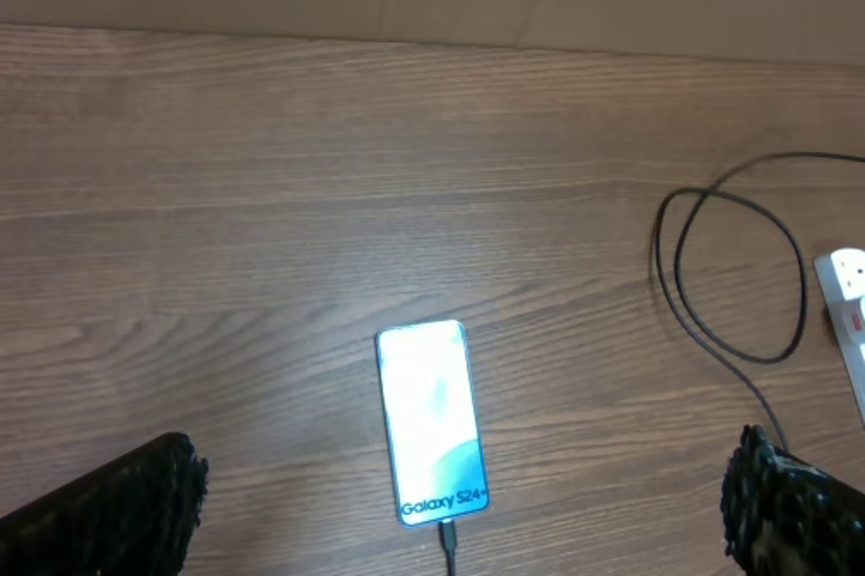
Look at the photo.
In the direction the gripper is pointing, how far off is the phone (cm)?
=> 27.3 cm
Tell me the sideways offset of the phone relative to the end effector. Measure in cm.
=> left by 2.7 cm
